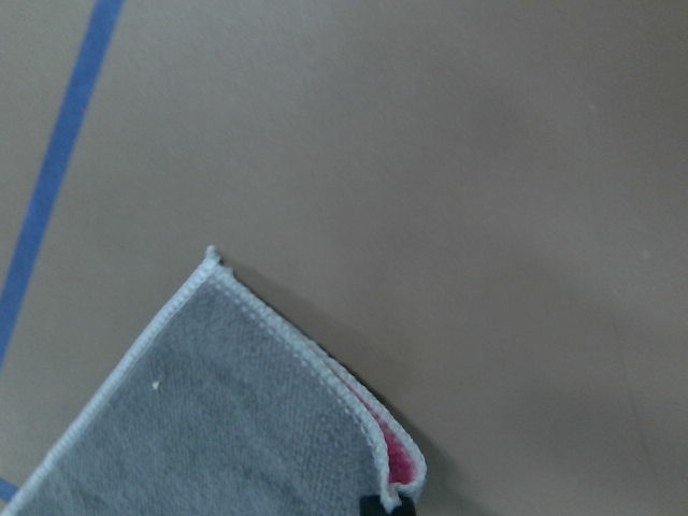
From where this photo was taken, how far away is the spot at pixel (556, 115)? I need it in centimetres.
15.8 cm
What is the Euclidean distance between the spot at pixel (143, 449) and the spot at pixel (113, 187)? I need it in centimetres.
10.4 cm
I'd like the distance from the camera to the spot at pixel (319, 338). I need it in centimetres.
18.3 cm
